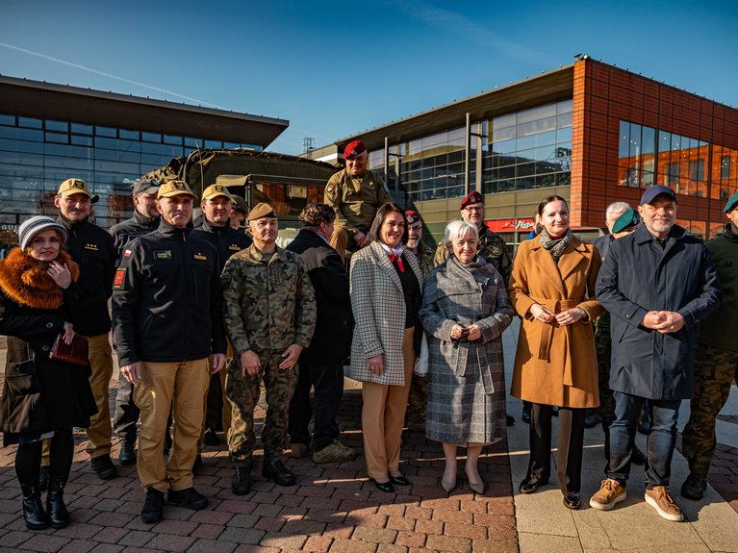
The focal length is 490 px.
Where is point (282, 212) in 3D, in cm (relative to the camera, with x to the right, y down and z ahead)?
(-121, -90, 684)

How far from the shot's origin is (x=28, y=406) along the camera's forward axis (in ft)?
9.96

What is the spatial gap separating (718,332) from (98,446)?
186 inches

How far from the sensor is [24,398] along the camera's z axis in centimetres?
305

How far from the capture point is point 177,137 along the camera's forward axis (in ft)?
121

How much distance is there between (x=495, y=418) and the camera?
3.56 m

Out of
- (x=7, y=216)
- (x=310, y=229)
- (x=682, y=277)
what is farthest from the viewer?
(x=7, y=216)

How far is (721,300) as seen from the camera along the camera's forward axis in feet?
10.7

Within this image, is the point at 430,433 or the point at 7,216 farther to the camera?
the point at 7,216

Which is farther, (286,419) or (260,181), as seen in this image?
(260,181)

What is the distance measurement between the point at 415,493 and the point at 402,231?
1950 mm

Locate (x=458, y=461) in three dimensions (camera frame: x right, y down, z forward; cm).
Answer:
(76, 156, 412)

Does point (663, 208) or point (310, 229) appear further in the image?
point (310, 229)

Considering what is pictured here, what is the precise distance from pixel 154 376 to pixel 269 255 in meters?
1.15

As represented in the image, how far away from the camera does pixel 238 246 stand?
4.66m

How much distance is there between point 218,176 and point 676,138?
93.6 feet

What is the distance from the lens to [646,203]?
341cm

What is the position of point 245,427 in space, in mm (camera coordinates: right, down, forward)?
(-900, 1104, 3586)

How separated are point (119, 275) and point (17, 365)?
0.79 m

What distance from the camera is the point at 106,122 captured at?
115ft

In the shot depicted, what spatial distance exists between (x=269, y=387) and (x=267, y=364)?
185mm

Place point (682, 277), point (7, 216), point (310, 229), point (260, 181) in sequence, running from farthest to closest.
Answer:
point (7, 216)
point (260, 181)
point (310, 229)
point (682, 277)

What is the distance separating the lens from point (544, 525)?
3.09m
